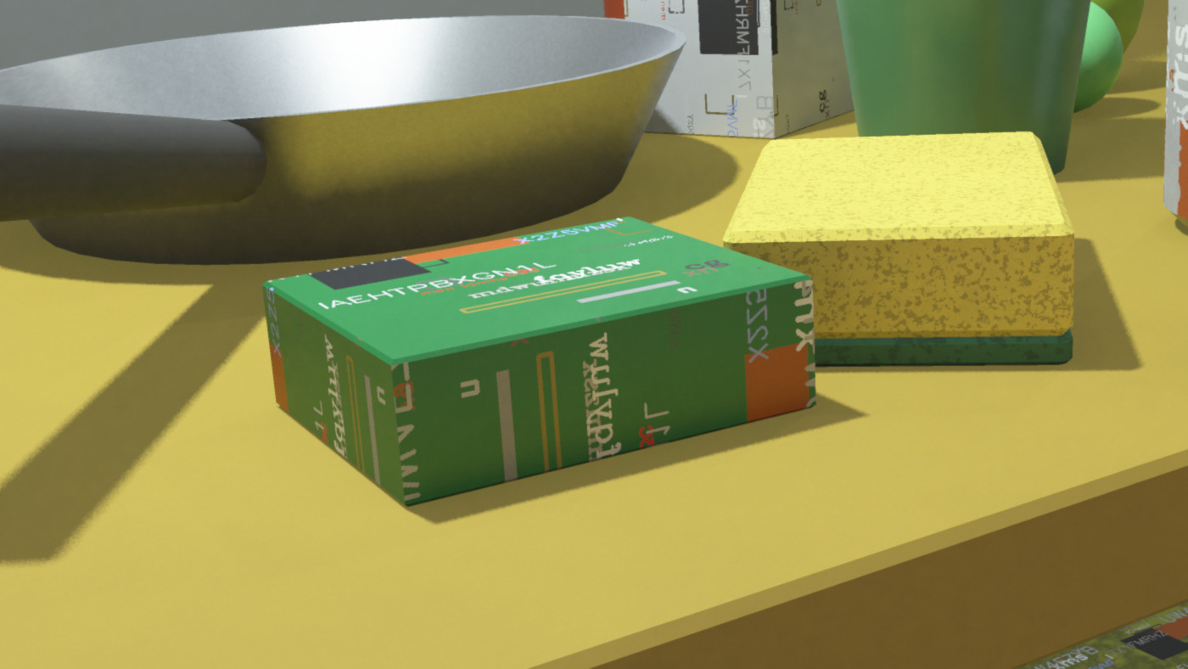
Q: How much distance separates the camera from the box seen at (x=537, y=353), in millimeters? Tell me briefly.
A: About 313 mm.
Q: Is it the case that the sponge seen at (x=918, y=246) lies farther from the camera than the pan seen at (x=327, y=155)? Return a boolean.
A: False
Q: Depth of point (x=837, y=47) from the viewer, in millimeters? Tell me briefly.
A: 666 mm or so.
Q: Which is closer to where the photo was taken from, point (x=670, y=461) or point (x=509, y=81)? Tell me briefly.
A: Point (x=670, y=461), by the look of it.
Q: how much further is point (x=815, y=254) than point (x=457, y=396) from the cam
Measure in millimeters. Tell me briefly.
A: My estimate is 56 mm.
Q: Which of these two is further from the camera: point (x=1084, y=98), point (x=634, y=588)? Tell me briefly.
A: The farther one is point (x=1084, y=98).
Q: How distant is the box seen at (x=537, y=353) from the sponge seen at (x=918, y=246), in millimeters? Tell me briefly.
A: ~92 mm
